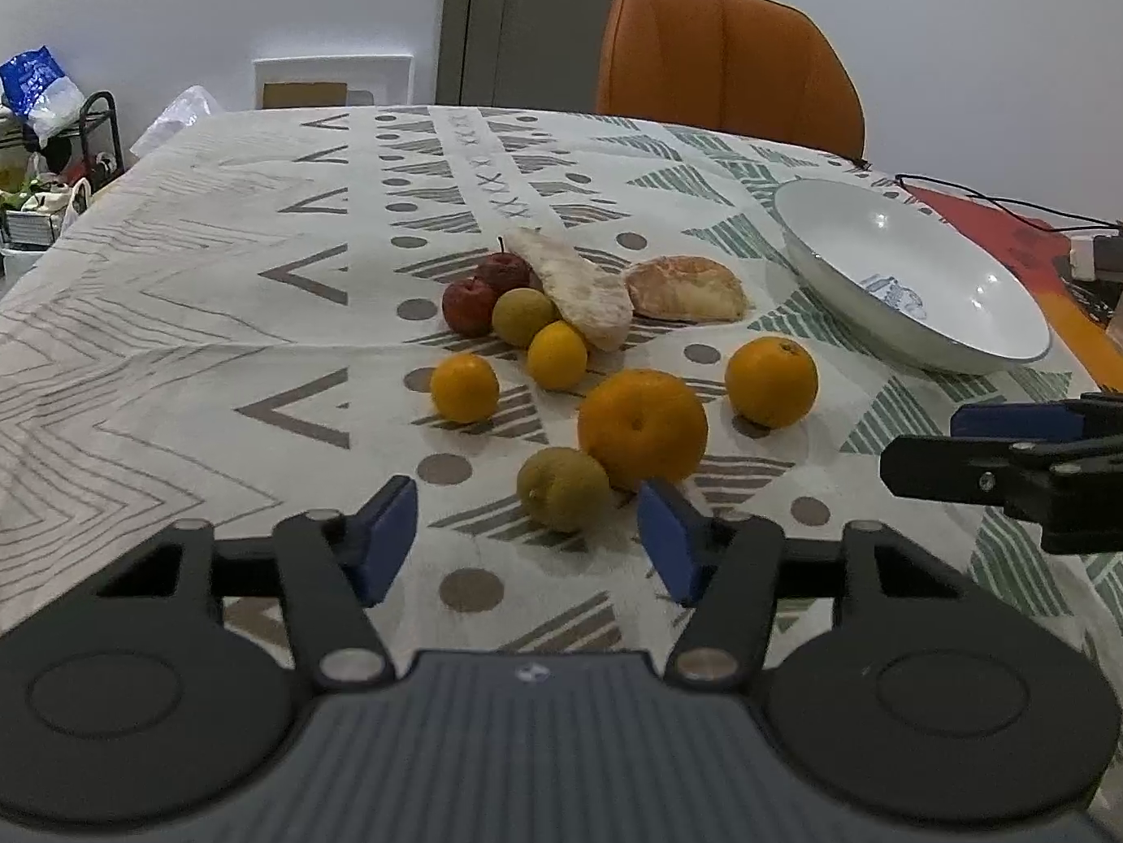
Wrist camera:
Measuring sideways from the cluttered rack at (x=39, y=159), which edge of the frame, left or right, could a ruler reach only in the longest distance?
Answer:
Right
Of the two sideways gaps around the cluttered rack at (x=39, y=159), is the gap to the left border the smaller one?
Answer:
Yes
